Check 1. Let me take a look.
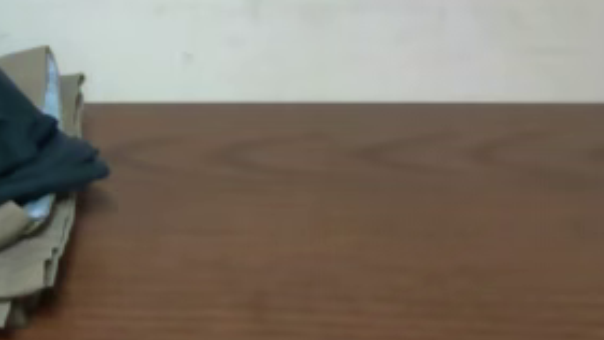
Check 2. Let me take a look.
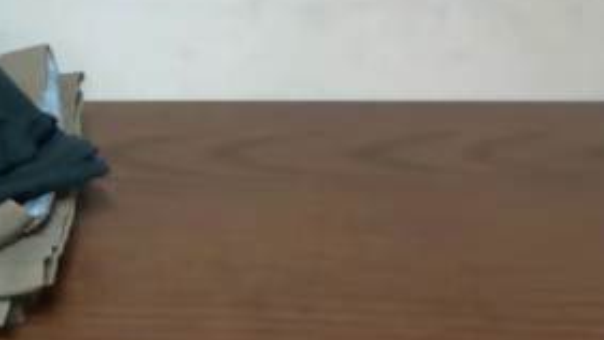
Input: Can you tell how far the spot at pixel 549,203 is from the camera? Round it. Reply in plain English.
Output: 0.51 metres or so.
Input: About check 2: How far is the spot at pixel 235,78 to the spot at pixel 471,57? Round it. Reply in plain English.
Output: My estimate is 0.21 metres.
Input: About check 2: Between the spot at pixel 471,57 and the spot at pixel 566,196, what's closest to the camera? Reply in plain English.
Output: I'd say the spot at pixel 566,196.
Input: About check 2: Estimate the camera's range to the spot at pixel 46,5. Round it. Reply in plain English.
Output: It's roughly 0.56 metres from the lens.
